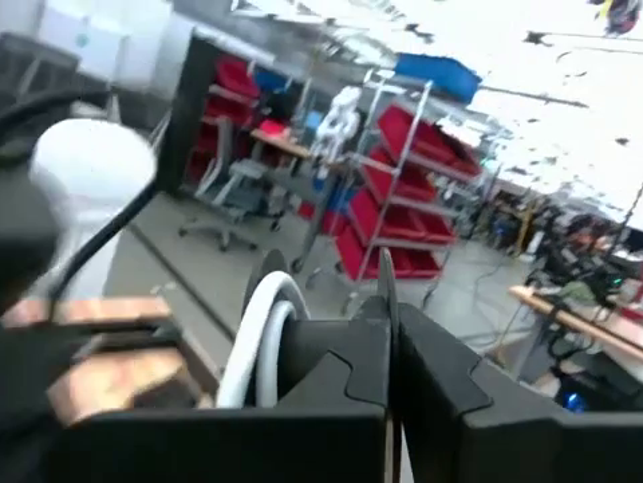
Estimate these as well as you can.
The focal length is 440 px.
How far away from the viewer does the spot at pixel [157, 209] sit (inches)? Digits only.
163
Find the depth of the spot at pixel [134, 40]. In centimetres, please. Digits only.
434
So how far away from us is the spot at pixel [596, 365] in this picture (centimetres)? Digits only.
213
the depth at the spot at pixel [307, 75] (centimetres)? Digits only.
481
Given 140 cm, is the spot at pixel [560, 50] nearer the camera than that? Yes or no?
no
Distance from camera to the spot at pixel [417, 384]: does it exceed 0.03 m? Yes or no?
yes
